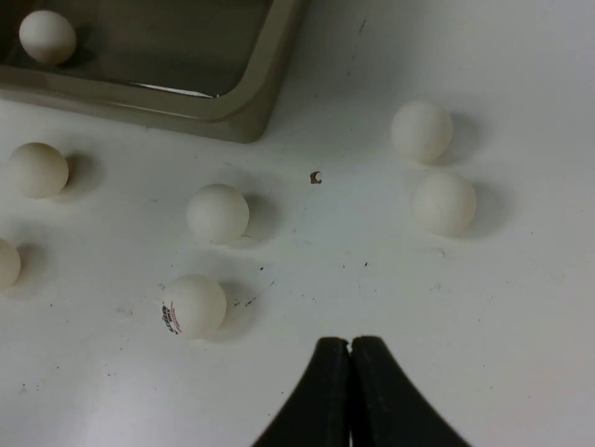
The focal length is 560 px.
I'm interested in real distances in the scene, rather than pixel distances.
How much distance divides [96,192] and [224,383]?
0.577 ft

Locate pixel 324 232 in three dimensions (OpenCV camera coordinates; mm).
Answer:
(18, 6, 380)

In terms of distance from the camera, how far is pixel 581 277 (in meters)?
0.337

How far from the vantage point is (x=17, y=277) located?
0.404m

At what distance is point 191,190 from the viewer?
16.25 inches

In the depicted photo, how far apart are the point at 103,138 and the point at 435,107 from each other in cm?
25.2

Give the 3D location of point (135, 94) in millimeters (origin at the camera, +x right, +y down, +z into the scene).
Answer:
(-94, -75, 336)

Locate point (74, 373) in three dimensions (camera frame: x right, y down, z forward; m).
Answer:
(-0.147, 0.099, 0.380)

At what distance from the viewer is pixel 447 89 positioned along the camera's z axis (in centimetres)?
40.3

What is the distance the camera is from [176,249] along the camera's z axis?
0.398m

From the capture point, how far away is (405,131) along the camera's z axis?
14.13 inches

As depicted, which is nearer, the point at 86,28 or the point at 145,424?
the point at 145,424

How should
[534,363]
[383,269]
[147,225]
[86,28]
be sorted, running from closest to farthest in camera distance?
1. [534,363]
2. [383,269]
3. [147,225]
4. [86,28]

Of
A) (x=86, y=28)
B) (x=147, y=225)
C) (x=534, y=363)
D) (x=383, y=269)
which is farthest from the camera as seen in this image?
(x=86, y=28)

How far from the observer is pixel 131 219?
41.4 cm

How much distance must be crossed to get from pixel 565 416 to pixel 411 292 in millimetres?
112

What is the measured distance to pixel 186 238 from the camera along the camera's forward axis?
0.399 m

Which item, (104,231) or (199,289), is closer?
(199,289)

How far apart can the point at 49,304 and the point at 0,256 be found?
0.045 metres

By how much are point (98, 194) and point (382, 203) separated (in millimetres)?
209

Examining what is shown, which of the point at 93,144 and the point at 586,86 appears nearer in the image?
the point at 586,86

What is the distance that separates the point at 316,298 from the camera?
0.365 m

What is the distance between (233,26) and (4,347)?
292 mm
